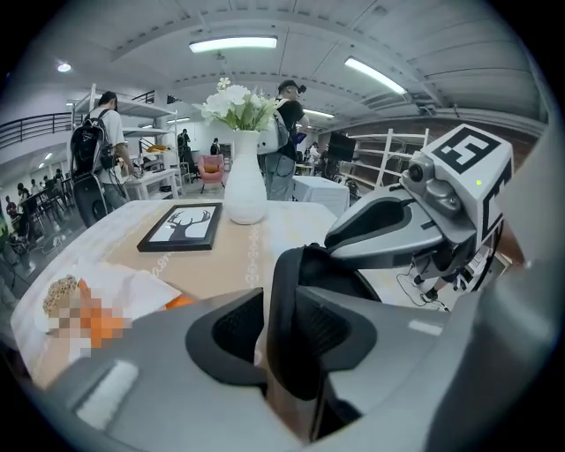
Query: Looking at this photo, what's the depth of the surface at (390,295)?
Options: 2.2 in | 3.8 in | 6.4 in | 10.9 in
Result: 6.4 in
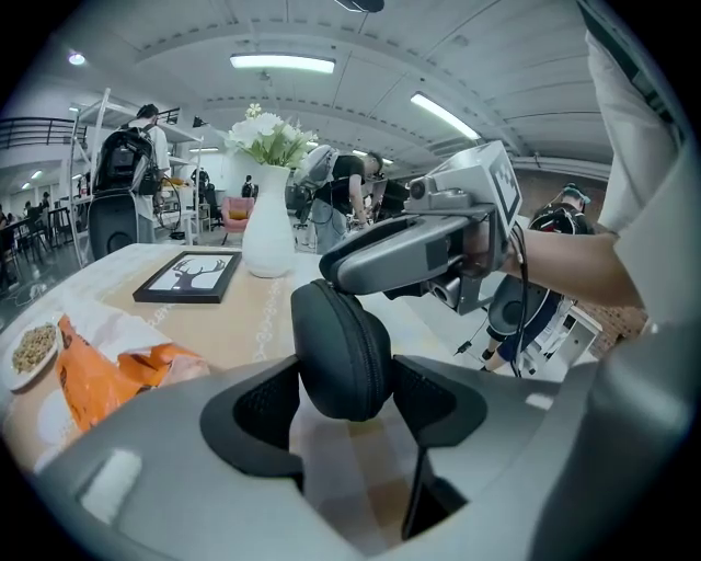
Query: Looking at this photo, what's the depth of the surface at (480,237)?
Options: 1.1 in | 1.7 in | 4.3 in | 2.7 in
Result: 4.3 in
